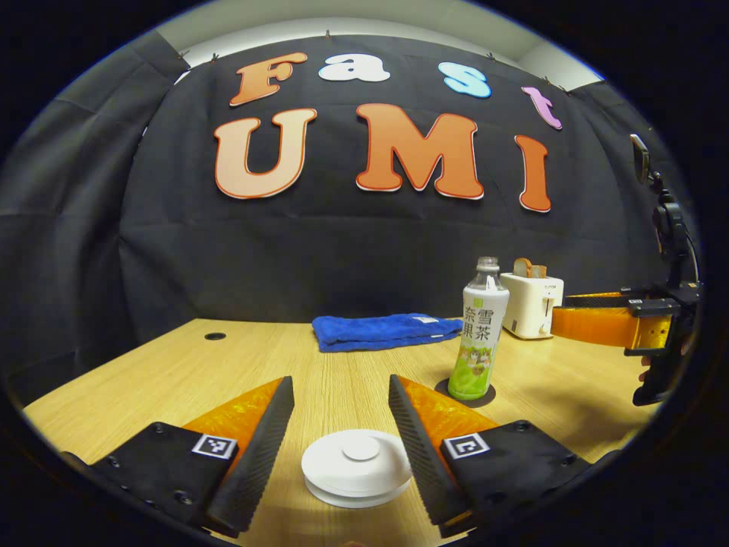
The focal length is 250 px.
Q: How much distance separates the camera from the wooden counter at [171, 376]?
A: approx. 28.7 centimeters
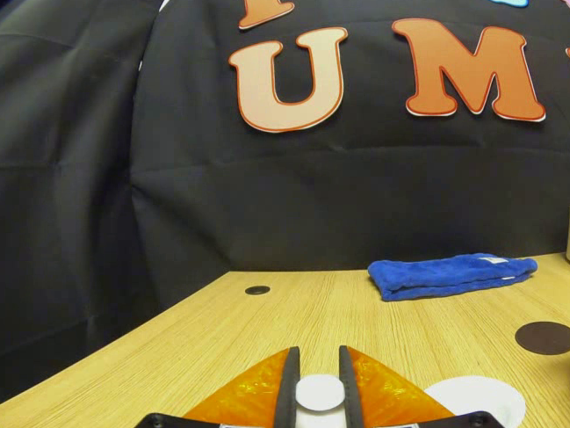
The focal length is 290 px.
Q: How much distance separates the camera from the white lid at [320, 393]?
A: approx. 9.3 centimeters
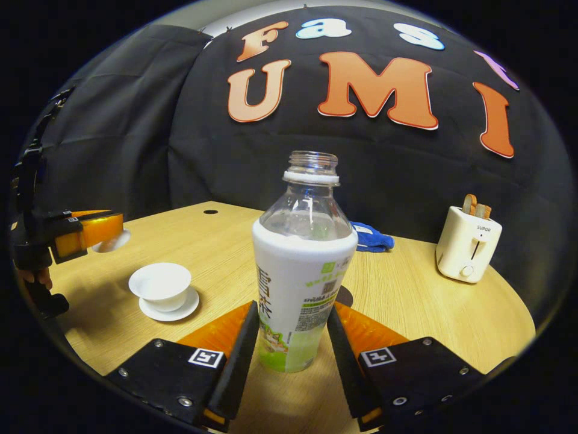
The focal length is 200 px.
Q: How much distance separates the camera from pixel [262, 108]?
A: approx. 55.2 centimeters
